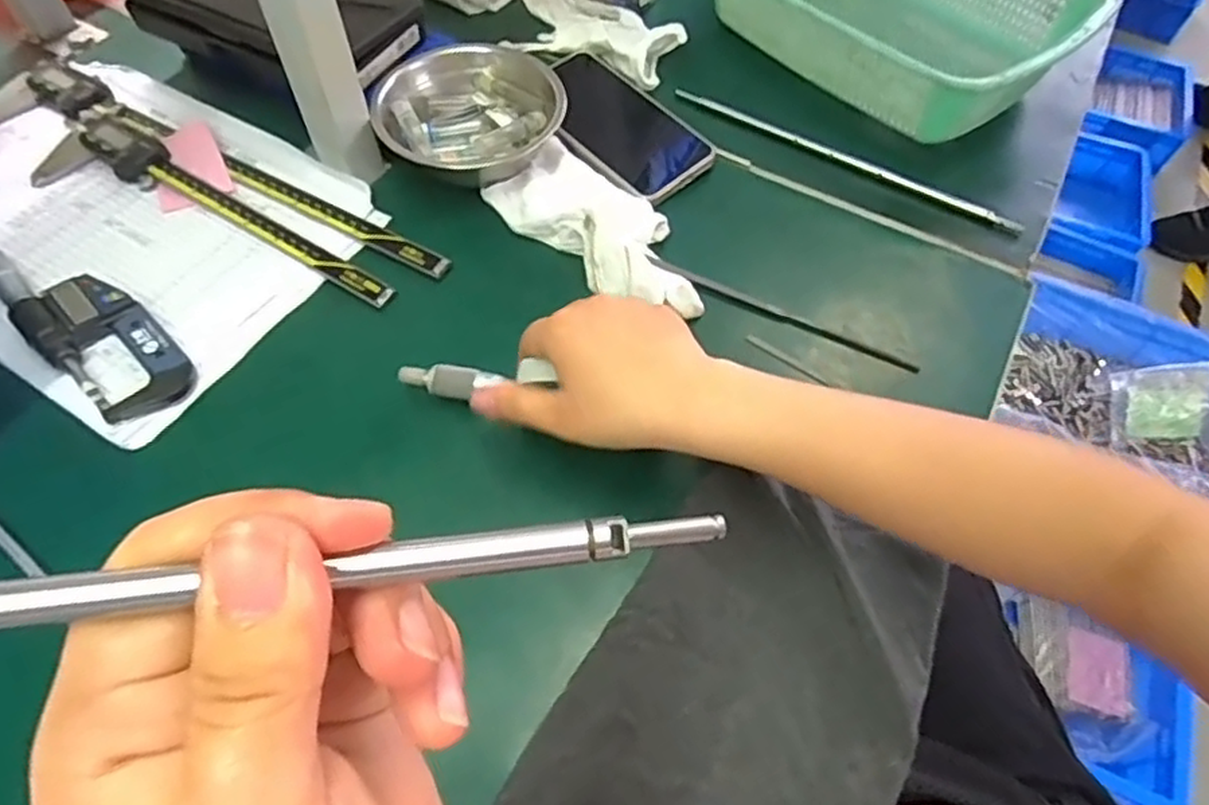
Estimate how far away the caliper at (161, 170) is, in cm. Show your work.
Endpoints: (73, 129), (394, 291)
Physical span ≈ 23.4 cm
Span in the image = sqrt((394 - 73)^2 + (291 - 129)^2) = 360 px
Focal length ≈ 760 px
Depth = focal length * physical span / span in the image = 760 * 23.4 / 360 = 49.4 cm
